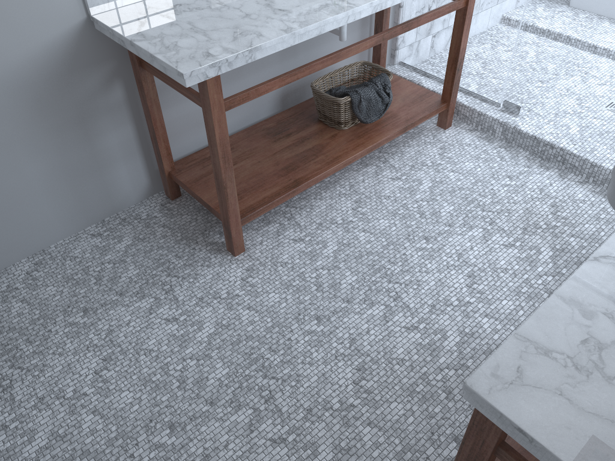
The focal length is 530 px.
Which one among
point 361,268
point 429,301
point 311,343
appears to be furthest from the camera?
point 361,268

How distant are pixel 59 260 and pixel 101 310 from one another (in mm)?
368

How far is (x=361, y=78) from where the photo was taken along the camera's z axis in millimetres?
3017

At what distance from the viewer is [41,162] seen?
82.5 inches

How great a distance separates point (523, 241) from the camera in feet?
7.46

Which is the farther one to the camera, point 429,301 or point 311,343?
point 429,301

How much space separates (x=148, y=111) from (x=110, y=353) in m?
0.98

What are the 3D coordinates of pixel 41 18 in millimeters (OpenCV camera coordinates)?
(-916, -730, 1831)

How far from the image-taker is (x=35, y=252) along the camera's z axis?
7.48 ft

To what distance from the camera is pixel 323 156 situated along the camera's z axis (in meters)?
2.48

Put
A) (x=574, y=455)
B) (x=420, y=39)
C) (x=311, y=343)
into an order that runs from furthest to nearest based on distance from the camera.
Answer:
(x=420, y=39) → (x=311, y=343) → (x=574, y=455)

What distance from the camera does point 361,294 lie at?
208cm

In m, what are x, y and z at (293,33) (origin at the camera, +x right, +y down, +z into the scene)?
(-0.05, -0.66, 1.79)

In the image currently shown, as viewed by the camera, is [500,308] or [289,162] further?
[289,162]

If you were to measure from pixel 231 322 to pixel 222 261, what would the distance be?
0.32m

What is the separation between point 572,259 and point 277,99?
5.24 ft

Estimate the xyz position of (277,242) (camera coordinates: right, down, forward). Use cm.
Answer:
(-13, 5, 230)

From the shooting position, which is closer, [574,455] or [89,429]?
[574,455]

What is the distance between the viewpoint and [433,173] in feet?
8.64

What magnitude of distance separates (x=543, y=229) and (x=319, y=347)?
1.16 meters

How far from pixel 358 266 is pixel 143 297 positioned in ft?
2.84

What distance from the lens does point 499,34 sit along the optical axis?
16.7 feet

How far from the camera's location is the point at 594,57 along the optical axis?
4.47 m
